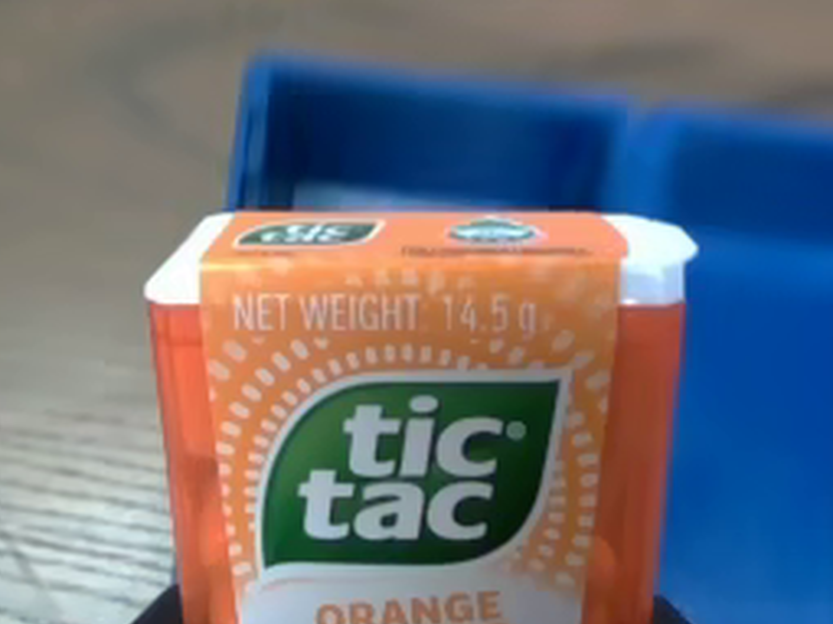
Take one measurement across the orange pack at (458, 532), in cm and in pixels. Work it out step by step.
Actual size ≈ 3.5 cm
Edges: (178, 532), (658, 532)
Apparent size = 658 − 178 = 480 px
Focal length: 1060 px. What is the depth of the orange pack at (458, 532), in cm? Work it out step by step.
Distance = focal length × actual size / apparent size = 1060 × 3.5 / 480 = 7.7 cm
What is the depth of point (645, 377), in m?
0.073
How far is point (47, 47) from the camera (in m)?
0.351
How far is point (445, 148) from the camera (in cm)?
29.3
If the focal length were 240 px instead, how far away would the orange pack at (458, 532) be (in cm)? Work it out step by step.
Distance = focal length × actual size / apparent size = 240 × 3.5 / 480 = 1.8 cm
